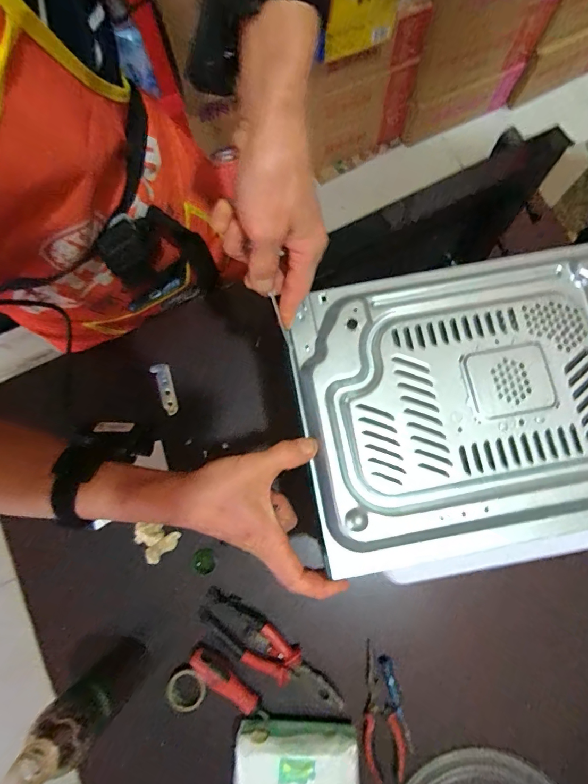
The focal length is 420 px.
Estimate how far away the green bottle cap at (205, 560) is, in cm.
56.4
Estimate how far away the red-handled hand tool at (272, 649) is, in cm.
54.0
